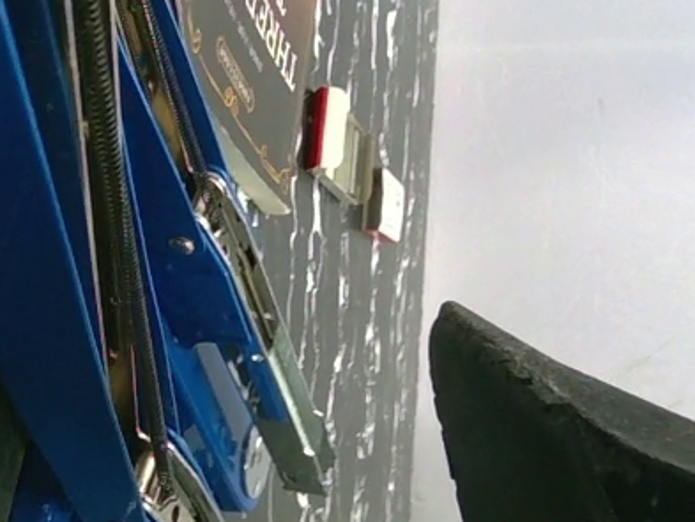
Seen from the camera, point x=497, y=335 lies at a depth of 12.7 cm.
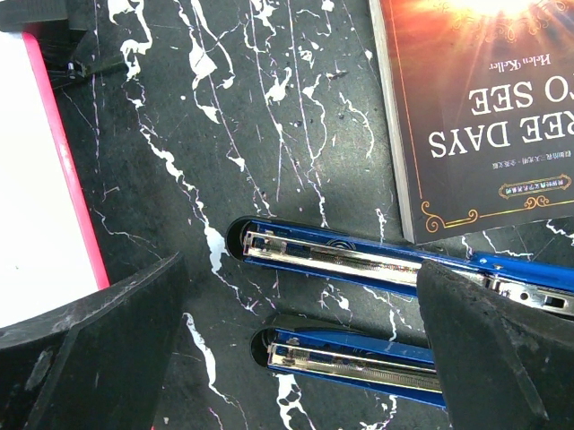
Seen from the camera, point x=66, y=76 lies at a depth of 22.8 cm.
